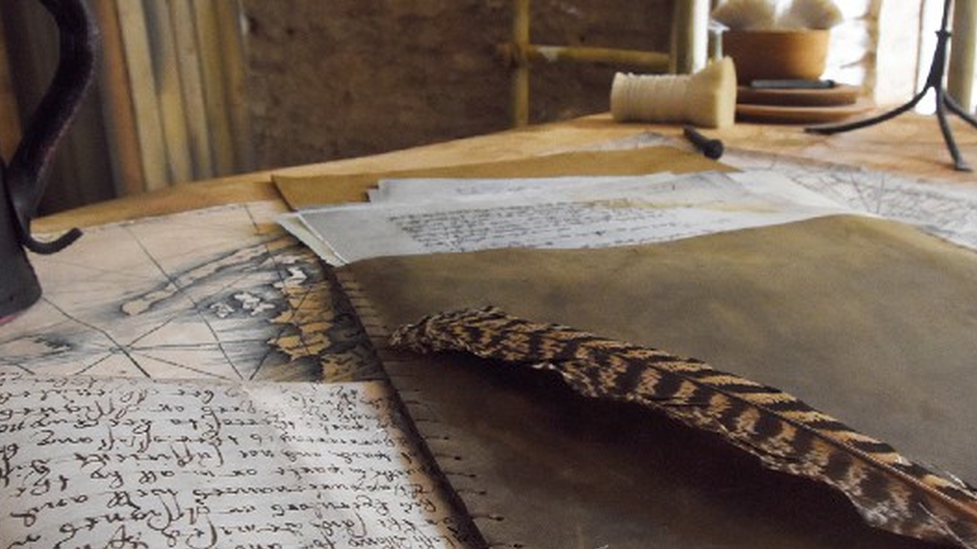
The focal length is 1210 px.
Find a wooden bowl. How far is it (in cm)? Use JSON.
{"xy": [775, 54], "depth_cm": 129.4}
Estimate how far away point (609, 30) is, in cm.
178.4
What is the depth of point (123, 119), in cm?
167.1
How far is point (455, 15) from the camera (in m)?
1.86
